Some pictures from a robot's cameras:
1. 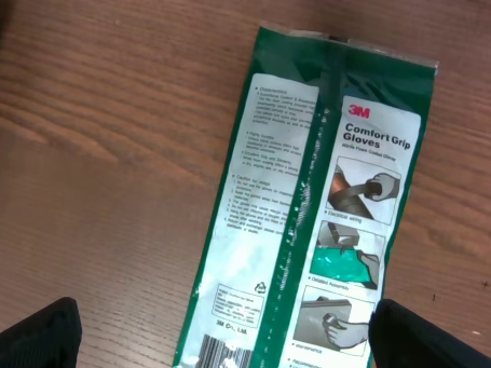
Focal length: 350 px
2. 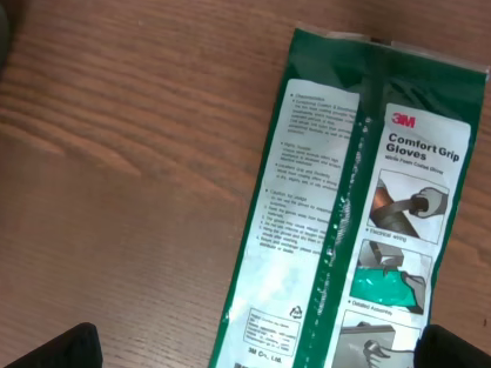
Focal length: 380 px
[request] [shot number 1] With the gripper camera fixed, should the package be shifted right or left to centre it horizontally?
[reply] left
